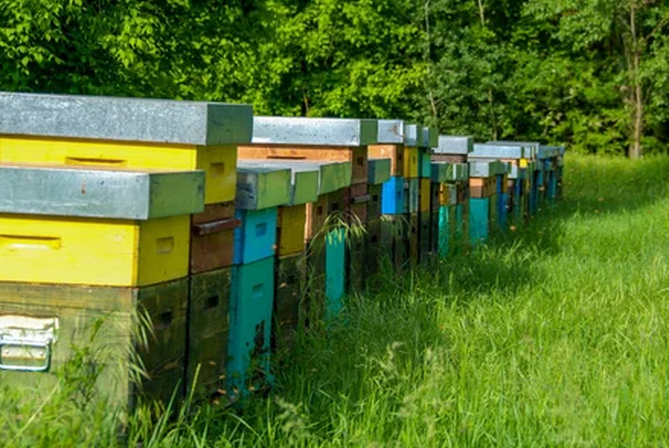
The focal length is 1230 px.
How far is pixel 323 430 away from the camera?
4244 mm

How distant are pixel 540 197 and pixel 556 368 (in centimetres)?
1271

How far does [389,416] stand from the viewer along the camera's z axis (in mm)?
4230

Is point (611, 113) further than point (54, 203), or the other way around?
point (611, 113)

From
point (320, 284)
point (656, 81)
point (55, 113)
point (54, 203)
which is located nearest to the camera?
point (54, 203)

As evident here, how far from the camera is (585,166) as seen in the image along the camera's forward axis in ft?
88.8

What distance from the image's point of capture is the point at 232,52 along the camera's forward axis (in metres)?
15.7

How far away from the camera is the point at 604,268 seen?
8.67 meters

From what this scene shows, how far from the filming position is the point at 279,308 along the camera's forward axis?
5.05 m

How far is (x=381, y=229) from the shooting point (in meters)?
7.63

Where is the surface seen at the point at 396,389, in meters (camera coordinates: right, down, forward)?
(0.23, 0.60, 4.47)

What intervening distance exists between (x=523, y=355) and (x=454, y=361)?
291mm

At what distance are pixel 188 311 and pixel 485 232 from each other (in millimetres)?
7674

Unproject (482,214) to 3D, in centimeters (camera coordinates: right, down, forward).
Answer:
(137, -9, 1140)

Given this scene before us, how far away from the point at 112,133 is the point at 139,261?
2.69 feet

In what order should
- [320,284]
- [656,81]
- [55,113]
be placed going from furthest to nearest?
[656,81] > [320,284] > [55,113]

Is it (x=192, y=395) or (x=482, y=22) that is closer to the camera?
(x=192, y=395)

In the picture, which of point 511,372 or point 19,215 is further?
point 511,372

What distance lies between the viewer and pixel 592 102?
3481cm

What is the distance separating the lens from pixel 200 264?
4023mm

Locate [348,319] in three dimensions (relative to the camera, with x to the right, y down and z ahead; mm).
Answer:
(66, 456, 5930)

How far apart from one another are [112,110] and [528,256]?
18.8 feet

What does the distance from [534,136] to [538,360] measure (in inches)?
1239
